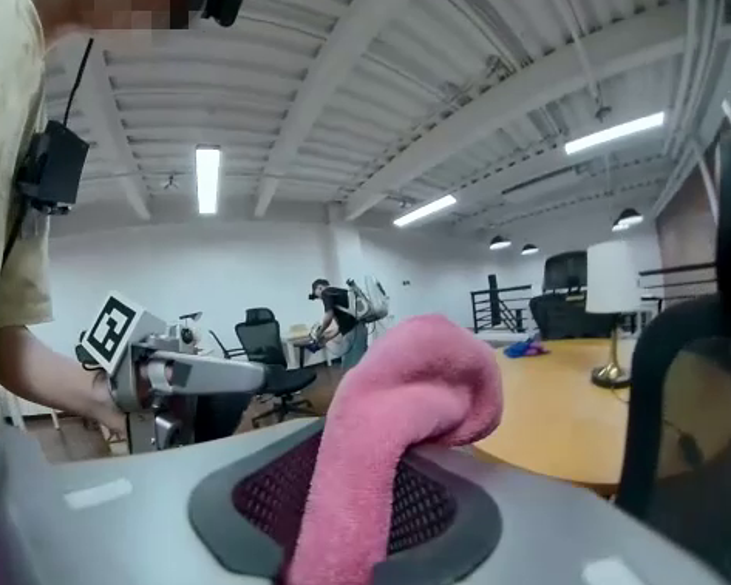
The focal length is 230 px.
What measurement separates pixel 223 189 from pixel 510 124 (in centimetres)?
395.1

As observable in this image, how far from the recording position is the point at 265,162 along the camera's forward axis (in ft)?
8.562

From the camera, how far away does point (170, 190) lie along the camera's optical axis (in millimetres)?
2497

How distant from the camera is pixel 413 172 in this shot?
283.0 centimetres

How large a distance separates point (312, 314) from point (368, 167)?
2508 mm

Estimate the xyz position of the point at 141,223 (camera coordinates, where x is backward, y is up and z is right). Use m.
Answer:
(-2.428, 1.049, -3.138)

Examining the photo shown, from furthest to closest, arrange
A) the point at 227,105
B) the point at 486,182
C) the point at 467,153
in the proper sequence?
the point at 486,182 → the point at 467,153 → the point at 227,105

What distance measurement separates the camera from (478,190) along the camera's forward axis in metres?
3.960

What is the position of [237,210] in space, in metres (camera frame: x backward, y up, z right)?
(-3.276, 1.315, -1.990)

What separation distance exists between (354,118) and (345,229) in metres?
2.177

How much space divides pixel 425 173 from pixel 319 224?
202.5 centimetres

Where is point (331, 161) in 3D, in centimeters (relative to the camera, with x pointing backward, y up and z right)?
(-290.9, 177.0, -43.5)

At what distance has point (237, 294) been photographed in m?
3.229

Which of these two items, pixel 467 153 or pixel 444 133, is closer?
pixel 444 133

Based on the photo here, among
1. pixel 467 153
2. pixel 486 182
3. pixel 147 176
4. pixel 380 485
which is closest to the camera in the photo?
pixel 380 485

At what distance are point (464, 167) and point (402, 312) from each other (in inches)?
116.95

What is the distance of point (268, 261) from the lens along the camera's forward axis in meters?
3.540

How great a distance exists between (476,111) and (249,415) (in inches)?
156.35

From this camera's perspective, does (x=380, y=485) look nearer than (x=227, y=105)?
Yes

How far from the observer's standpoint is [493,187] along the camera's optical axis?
3.738m

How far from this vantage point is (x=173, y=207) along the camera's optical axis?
2.699m

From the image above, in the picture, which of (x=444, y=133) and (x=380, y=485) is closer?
(x=380, y=485)

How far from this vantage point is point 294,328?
140.42 inches
